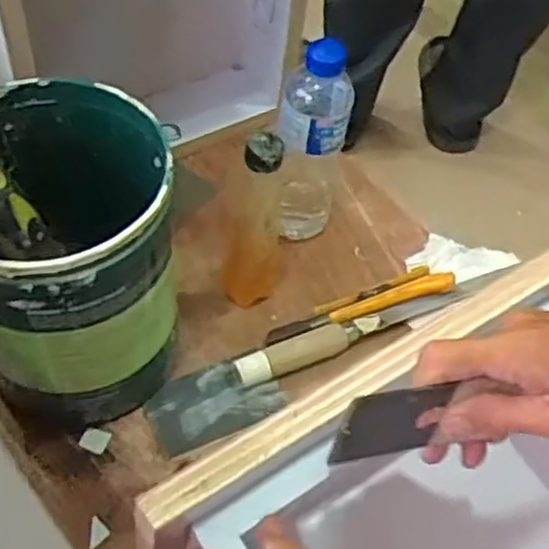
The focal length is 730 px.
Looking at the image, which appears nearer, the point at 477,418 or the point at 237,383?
the point at 477,418

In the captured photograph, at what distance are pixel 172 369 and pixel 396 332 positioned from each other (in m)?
0.211

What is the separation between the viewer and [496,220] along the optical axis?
137.0 cm

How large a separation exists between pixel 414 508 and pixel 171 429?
21.0 centimetres

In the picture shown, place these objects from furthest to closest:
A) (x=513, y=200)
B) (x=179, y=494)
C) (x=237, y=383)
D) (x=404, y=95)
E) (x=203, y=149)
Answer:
(x=404, y=95)
(x=513, y=200)
(x=203, y=149)
(x=237, y=383)
(x=179, y=494)

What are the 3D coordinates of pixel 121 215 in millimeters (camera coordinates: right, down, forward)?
(-131, -50, 622)

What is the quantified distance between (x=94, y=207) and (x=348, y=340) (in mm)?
255

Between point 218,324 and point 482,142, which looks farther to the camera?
point 482,142

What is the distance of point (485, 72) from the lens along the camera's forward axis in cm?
131.1

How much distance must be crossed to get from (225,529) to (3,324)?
201 mm

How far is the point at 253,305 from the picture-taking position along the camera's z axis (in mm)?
696

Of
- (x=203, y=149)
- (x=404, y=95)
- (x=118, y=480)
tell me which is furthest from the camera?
(x=404, y=95)

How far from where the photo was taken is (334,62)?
0.608 metres

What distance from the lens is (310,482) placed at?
44.0 centimetres

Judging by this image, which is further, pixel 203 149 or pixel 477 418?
pixel 203 149

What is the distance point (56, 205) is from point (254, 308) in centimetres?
20.7

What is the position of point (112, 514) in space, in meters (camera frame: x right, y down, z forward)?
(-0.129, 0.190, 0.567)

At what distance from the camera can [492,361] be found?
14.58 inches

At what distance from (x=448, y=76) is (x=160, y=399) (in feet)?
3.011

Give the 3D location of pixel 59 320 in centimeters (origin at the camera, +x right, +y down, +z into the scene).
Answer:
(-14.3, 3.1, 48.0)

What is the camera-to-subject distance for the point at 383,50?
1.275 meters

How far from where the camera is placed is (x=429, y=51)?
153.9 centimetres

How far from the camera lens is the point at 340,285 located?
726mm
